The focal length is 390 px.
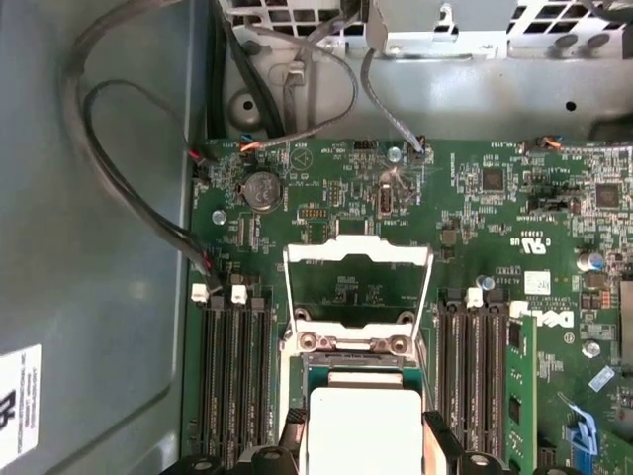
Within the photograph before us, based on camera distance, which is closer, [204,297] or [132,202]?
[132,202]

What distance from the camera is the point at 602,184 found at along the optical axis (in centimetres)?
20.6

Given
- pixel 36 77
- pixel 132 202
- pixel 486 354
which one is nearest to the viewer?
pixel 36 77

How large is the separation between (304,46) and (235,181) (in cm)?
8.0

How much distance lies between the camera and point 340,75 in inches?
9.38

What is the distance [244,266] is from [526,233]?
6.02 inches

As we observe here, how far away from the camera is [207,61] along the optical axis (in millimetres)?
234

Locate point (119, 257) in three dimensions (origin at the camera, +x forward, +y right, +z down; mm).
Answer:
(160, -81, 6)

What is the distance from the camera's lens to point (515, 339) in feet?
0.628

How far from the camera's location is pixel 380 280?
0.695 ft

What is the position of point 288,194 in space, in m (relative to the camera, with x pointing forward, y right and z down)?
(0.216, -0.016, -0.027)

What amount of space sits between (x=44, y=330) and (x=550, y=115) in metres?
0.270

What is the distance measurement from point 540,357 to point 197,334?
0.184 metres

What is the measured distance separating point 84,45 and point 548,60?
0.243 metres

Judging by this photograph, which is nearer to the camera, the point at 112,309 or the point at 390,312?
the point at 112,309

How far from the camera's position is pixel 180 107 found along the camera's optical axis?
0.678 feet

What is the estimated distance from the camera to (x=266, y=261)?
21.5 centimetres

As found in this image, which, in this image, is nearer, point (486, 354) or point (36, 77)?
point (36, 77)

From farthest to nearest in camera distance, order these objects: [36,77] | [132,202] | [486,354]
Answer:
[486,354] → [132,202] → [36,77]

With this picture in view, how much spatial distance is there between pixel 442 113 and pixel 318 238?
108 mm

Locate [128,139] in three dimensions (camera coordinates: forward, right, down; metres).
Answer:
(0.164, -0.079, -0.044)

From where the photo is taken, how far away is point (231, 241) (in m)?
0.216

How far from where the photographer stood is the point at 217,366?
0.687 ft
